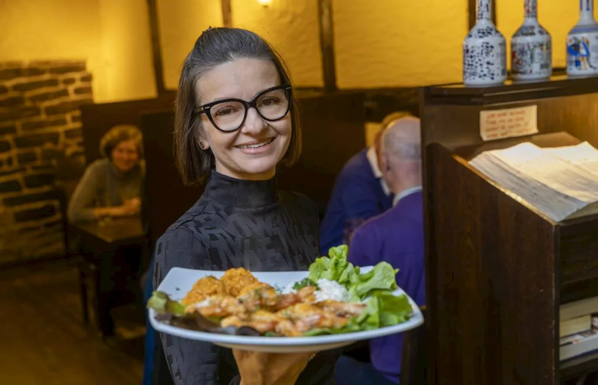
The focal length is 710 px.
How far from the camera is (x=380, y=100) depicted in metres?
4.39

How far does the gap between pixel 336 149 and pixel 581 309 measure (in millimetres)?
2735

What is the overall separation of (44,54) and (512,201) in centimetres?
618

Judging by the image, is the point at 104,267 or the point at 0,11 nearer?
the point at 104,267

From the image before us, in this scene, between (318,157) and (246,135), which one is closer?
(246,135)

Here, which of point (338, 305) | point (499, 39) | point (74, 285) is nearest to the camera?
point (338, 305)

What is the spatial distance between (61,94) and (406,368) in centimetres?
586

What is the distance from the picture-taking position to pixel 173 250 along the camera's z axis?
119 cm

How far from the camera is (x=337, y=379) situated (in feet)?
8.29

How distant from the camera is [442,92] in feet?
6.84

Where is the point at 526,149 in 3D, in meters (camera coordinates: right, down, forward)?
(0.68, -0.13, 2.12)

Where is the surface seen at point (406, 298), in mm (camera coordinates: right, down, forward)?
(163, 160, 1082)

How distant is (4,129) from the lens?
6910mm

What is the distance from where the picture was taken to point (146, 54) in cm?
659

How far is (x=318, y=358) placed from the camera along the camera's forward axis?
135 centimetres

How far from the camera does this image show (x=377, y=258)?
2473 mm

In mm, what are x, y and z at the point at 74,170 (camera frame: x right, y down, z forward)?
(-1905, -182, 6035)

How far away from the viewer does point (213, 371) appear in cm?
117

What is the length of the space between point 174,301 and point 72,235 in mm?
4127

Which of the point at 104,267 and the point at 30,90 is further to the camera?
the point at 30,90

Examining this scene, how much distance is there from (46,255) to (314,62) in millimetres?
3918

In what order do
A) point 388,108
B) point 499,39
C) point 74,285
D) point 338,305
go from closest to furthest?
point 338,305 < point 499,39 < point 388,108 < point 74,285

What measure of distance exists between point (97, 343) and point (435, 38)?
2.98 meters
